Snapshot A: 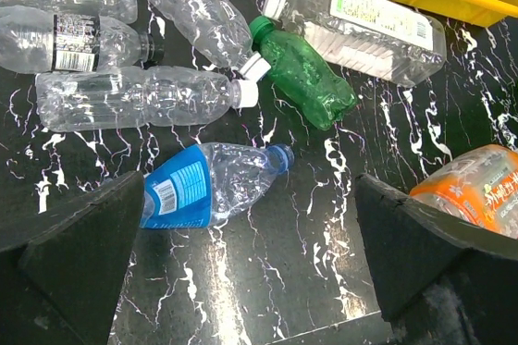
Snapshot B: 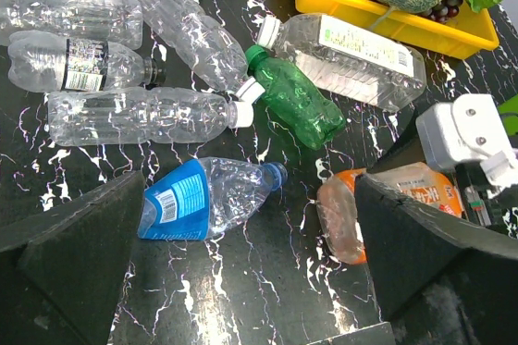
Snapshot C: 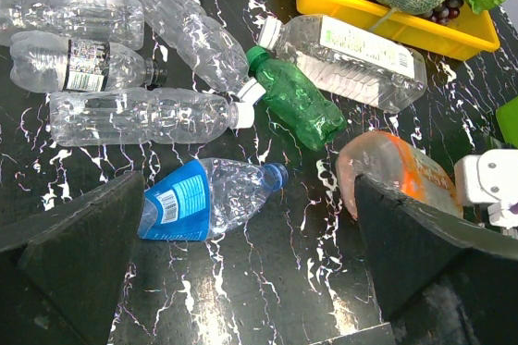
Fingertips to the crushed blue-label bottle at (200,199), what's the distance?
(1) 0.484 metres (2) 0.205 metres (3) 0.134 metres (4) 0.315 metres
(2) 0.205 metres
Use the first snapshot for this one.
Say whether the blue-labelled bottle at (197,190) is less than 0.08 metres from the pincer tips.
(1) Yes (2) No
(2) No
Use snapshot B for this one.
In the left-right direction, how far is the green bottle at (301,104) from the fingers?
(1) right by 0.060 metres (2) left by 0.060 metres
(1) right by 0.060 metres
